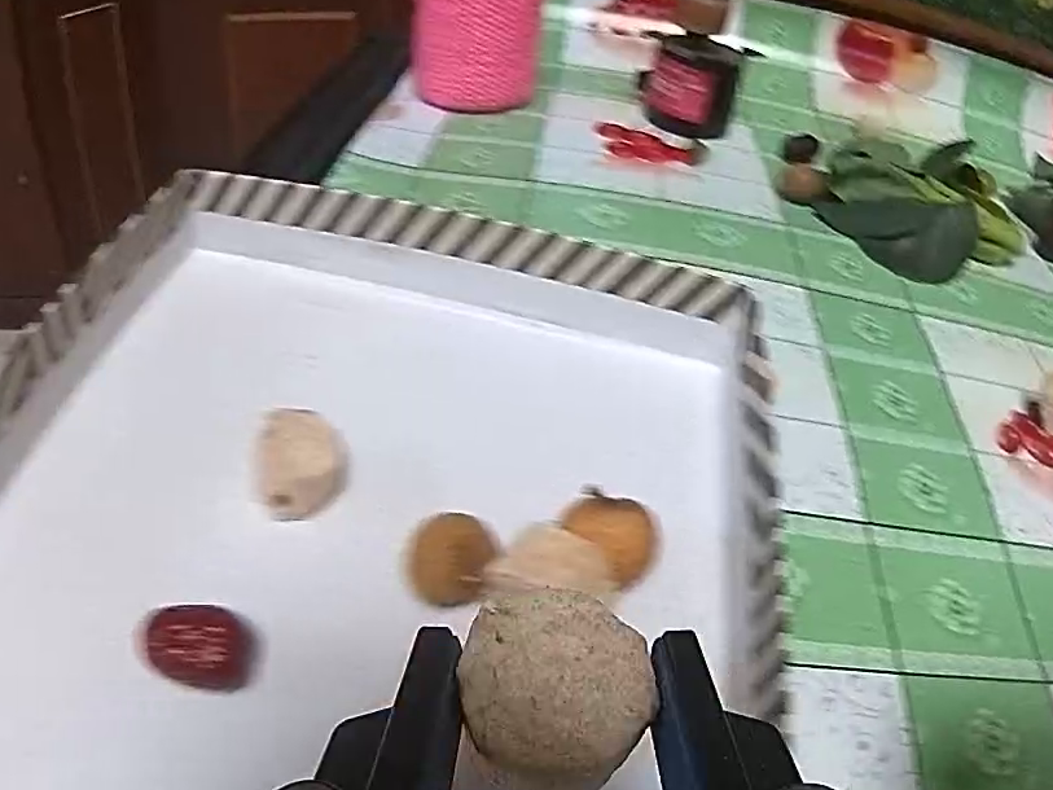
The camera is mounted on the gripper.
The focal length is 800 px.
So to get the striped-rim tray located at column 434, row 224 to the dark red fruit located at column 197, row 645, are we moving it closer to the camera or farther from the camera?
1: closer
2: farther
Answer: 1
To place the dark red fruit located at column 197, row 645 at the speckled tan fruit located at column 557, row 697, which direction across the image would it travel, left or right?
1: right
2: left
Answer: 1
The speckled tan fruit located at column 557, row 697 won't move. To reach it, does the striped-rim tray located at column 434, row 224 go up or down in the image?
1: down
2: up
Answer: 1
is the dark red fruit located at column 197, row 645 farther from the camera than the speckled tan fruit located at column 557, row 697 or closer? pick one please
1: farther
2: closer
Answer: 1
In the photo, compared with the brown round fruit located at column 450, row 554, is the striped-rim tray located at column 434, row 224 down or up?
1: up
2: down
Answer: 1
